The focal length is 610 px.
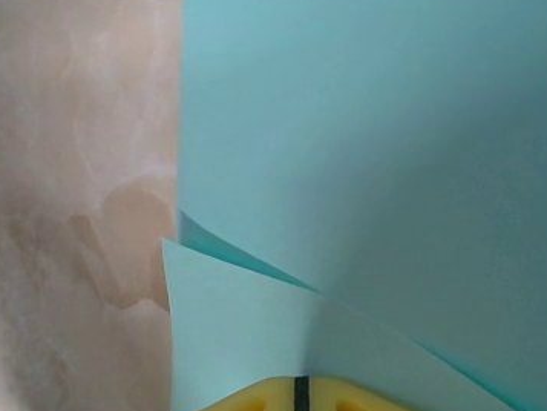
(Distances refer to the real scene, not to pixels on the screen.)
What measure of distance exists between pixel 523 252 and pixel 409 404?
29mm

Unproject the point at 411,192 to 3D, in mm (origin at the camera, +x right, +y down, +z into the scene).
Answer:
(17, -2, 76)

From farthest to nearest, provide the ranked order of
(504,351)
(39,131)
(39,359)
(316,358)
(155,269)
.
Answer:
(39,359)
(39,131)
(155,269)
(316,358)
(504,351)

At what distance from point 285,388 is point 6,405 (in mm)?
149

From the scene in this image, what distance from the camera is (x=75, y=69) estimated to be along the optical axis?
0.124 meters

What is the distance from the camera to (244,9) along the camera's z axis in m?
0.088

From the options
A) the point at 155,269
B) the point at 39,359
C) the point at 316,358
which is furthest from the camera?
the point at 39,359

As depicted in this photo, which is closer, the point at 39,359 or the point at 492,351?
the point at 492,351

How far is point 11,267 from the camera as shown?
0.172 meters

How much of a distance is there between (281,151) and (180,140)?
2.4cm

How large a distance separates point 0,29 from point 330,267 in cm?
10.5

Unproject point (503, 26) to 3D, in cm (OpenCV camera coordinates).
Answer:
(2.5, -1.9, 6.3)

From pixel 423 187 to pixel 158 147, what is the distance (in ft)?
0.179

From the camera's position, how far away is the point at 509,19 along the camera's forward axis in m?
0.062

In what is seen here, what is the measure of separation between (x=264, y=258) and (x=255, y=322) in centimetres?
1.3

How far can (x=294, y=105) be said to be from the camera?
0.086 meters

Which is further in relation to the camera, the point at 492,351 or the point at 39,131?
the point at 39,131

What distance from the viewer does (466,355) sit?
7.6 centimetres

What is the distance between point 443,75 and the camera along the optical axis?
0.069 m

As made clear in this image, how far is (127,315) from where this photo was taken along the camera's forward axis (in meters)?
0.132

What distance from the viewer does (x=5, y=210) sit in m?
0.165

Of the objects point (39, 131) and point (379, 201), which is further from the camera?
point (39, 131)

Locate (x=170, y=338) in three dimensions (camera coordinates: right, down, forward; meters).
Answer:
(-0.020, 0.026, 0.123)
